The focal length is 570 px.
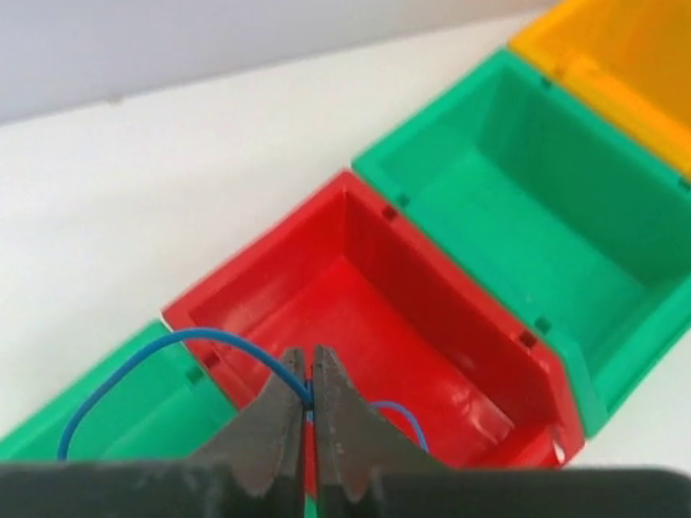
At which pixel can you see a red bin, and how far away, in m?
(349,293), 0.343 m

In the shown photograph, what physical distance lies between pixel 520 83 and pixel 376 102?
11.4 centimetres

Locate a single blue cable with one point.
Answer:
[189,333]

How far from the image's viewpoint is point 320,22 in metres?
0.402

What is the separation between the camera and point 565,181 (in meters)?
0.347

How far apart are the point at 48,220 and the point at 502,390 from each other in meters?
0.300

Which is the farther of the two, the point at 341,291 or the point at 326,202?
the point at 341,291

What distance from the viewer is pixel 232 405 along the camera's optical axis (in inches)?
9.50

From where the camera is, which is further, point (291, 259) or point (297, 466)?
point (291, 259)

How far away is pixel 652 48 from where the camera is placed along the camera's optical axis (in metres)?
0.386

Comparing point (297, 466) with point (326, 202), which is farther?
point (326, 202)

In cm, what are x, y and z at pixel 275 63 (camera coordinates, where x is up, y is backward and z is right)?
(14.3, -42.3, -5.2)

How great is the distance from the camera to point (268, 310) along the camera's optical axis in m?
0.324

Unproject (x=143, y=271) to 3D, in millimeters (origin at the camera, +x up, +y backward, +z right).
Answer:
(-8, -350, -127)

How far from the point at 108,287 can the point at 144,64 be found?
157 mm

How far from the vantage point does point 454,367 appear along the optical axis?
32.5cm

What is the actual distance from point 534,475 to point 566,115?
31.7cm

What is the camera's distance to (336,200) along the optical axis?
0.953 ft

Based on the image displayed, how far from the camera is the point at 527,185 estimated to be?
0.374 m
